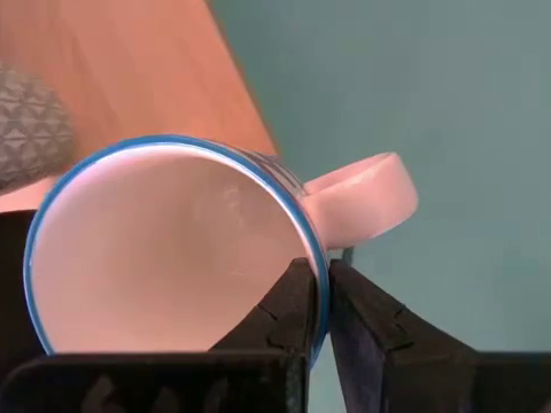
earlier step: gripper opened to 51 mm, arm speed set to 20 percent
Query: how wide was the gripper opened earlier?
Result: it was opened to 51 mm.
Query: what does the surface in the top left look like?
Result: orange-brown, like wood
Query: Is the point at (122, 249) nearer to the point the photo was taken from than the point at (134, 48)? Answer yes or no.
Result: Yes.
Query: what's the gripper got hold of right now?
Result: the rim of a mug
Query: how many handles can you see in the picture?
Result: there's one handle.
Query: Depth difference? the held mug seen at (169, 248) vs. the point at (67, 260). [cm]
Result: 2.7
